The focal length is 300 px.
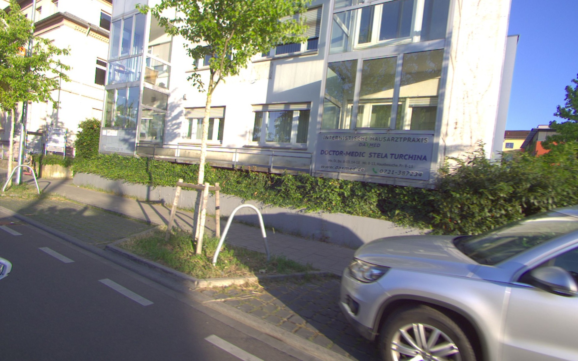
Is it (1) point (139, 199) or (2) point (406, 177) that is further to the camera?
(1) point (139, 199)

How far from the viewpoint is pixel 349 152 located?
7.33 m

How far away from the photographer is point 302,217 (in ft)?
24.2

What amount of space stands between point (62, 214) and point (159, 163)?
415 centimetres

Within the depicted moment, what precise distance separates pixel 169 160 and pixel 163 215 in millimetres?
3568

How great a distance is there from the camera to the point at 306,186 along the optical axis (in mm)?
7817

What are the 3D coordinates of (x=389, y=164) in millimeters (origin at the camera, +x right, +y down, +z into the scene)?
(2282, -528, 6845)

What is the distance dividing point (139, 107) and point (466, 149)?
39.2 feet

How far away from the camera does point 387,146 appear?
6871 millimetres

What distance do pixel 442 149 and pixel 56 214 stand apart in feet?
32.4

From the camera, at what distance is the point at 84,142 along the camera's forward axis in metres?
17.0

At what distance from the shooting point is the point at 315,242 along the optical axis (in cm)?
695

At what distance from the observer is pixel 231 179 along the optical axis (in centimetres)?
943

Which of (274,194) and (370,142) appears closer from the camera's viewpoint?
(370,142)

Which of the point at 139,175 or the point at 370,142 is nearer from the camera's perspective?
the point at 370,142

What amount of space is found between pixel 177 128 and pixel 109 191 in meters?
3.70

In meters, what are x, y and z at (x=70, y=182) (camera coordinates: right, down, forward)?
(-10.95, -0.28, 14.81)

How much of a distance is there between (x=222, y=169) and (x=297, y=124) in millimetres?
2933

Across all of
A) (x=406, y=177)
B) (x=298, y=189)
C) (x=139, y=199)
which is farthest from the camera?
(x=139, y=199)

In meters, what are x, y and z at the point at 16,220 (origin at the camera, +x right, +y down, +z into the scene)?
(-6.16, 0.69, 6.69)

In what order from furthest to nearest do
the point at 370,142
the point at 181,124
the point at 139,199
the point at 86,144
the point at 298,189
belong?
the point at 86,144
the point at 181,124
the point at 139,199
the point at 298,189
the point at 370,142

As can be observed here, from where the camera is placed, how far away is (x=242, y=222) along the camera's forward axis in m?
8.37

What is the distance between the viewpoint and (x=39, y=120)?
21.1 metres
